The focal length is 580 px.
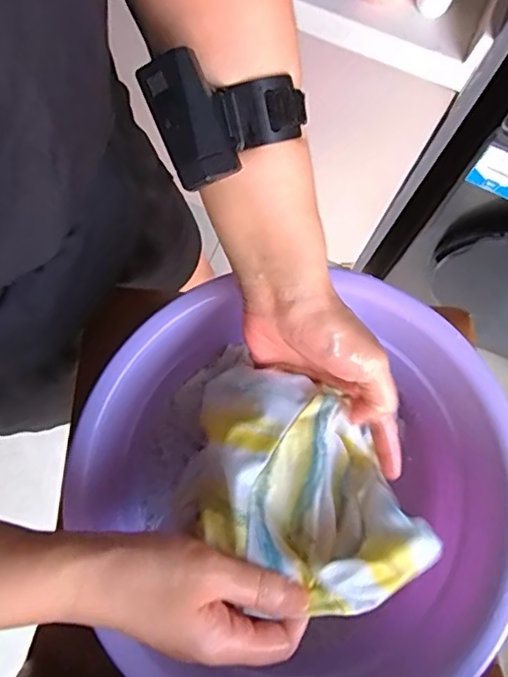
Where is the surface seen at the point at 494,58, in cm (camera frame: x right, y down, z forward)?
(26.0, -30.4, 61.1)

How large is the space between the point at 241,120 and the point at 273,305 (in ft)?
0.359

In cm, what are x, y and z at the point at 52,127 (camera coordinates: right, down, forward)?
(-9.3, -9.7, 26.0)

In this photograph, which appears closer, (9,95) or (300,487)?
(9,95)

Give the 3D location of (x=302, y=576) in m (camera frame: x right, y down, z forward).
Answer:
(0.028, 0.136, 0.341)

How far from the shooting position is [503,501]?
43.1cm

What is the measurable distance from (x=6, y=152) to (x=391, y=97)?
0.627m

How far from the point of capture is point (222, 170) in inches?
11.83

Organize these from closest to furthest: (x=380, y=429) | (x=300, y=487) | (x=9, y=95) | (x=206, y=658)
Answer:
(x=9, y=95) < (x=206, y=658) < (x=300, y=487) < (x=380, y=429)

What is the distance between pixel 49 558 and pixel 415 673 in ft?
0.904

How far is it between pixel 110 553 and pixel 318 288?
0.606 feet

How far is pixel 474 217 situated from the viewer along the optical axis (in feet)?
2.860

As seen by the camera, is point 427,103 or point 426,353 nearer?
point 426,353

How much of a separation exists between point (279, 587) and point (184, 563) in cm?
6.0

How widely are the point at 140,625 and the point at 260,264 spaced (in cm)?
20.4

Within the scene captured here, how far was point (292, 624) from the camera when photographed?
0.338m

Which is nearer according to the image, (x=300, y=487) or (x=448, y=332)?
(x=300, y=487)

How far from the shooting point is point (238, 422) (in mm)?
377

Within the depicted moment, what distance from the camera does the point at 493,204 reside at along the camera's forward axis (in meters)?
0.839

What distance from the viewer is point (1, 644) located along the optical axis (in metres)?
1.216

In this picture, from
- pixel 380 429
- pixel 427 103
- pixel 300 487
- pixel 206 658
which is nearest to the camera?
pixel 206 658

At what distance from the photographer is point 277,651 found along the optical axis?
330mm

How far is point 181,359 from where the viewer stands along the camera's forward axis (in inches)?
19.44
